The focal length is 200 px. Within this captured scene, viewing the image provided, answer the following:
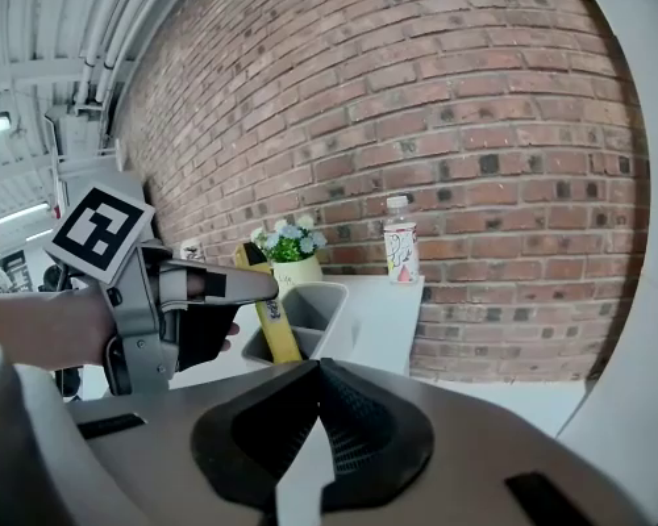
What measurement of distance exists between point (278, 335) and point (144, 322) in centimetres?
12.3

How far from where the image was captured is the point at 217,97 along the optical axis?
550 millimetres

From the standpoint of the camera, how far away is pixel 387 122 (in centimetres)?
38.2

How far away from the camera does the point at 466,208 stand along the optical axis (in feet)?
1.223

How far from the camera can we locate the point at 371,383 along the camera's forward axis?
80 mm

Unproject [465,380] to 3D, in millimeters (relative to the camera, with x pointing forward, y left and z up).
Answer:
(491, -417, -357)

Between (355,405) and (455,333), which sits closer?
(355,405)

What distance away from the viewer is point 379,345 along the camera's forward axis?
251mm

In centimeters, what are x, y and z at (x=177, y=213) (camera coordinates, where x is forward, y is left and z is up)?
(91.4, 83.2, 27.3)

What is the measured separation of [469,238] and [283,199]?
50.0 cm

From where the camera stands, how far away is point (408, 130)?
1.214 feet

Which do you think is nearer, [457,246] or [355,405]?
[355,405]

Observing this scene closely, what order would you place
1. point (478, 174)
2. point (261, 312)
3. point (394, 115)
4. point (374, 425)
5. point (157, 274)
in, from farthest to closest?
point (394, 115)
point (478, 174)
point (261, 312)
point (157, 274)
point (374, 425)

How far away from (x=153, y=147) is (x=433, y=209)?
58.99 inches

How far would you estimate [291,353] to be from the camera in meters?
0.195

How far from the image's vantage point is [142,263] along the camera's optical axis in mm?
96

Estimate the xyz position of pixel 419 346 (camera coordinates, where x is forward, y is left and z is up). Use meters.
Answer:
(0.530, -0.263, -0.242)

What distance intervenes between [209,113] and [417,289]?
3.012 feet

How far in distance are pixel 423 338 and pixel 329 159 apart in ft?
1.783

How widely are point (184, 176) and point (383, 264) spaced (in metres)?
0.966

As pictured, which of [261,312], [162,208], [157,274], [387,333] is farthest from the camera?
[162,208]

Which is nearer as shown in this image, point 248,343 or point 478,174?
point 248,343

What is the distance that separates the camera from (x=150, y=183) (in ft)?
3.260
